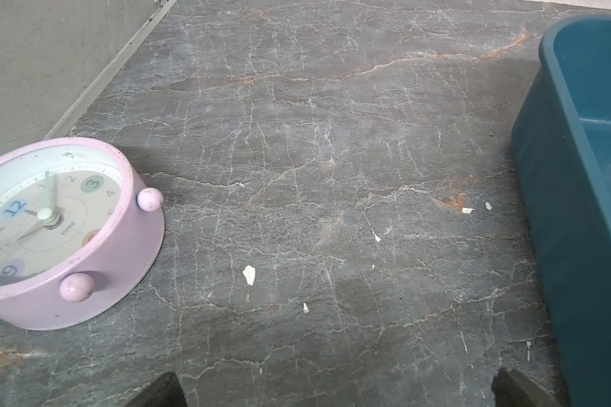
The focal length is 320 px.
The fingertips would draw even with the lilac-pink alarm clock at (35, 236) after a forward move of 7 cm.
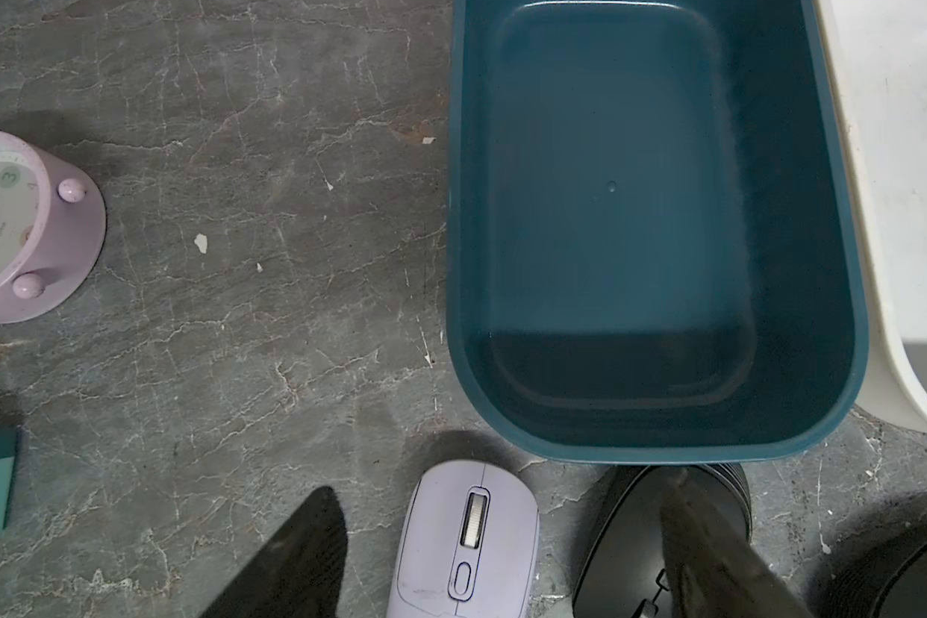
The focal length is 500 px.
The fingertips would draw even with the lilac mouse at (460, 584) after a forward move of 6 cm.
